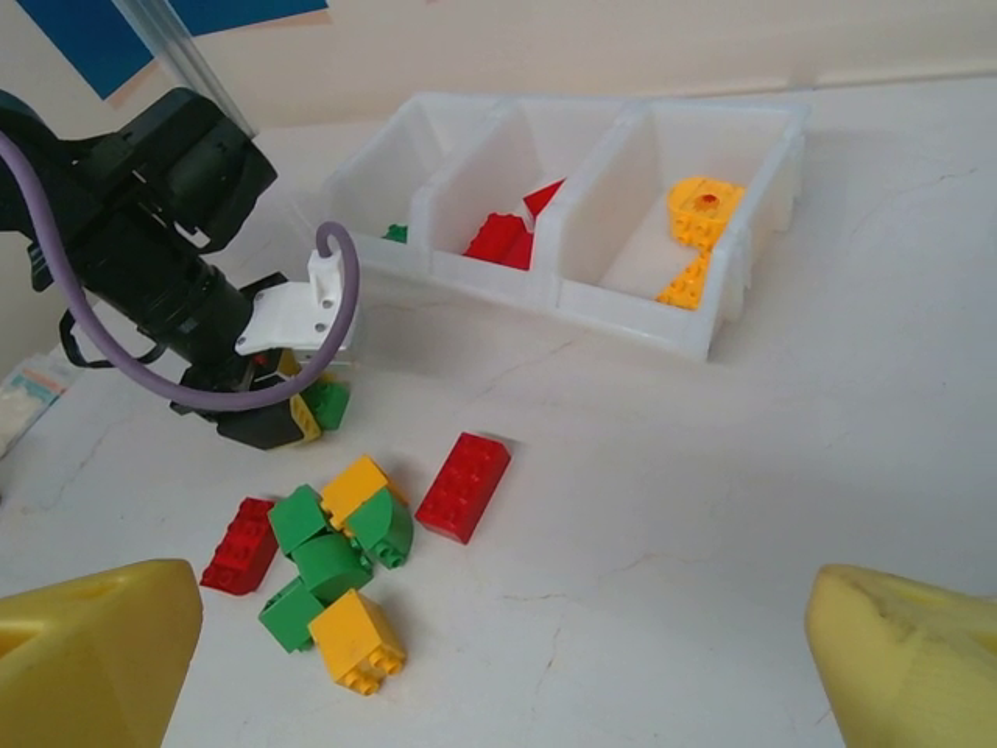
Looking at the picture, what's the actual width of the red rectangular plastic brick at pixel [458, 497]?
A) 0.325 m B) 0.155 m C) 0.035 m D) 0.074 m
C
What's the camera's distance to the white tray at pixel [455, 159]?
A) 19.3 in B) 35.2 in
A
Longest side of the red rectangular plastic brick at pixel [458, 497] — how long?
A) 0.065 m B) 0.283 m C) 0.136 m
A
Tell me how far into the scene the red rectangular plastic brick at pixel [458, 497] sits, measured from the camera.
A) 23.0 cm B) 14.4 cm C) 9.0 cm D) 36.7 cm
D
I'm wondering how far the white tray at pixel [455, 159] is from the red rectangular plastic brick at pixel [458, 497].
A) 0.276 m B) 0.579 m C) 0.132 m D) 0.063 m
A
